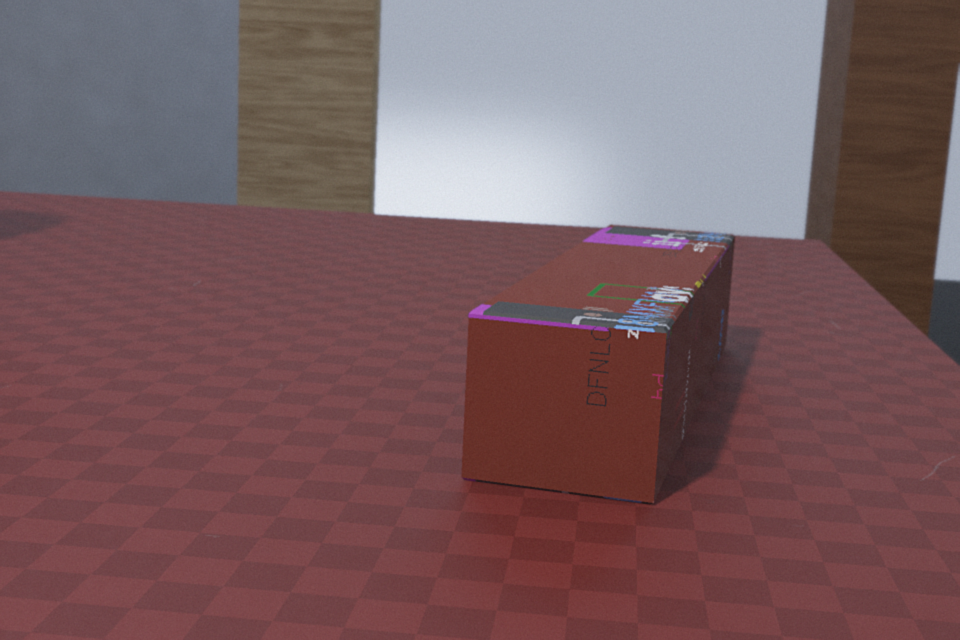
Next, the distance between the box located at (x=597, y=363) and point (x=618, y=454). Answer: 0.9 in
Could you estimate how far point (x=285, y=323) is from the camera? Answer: 18.8 in
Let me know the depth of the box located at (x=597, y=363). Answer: 11.7 in
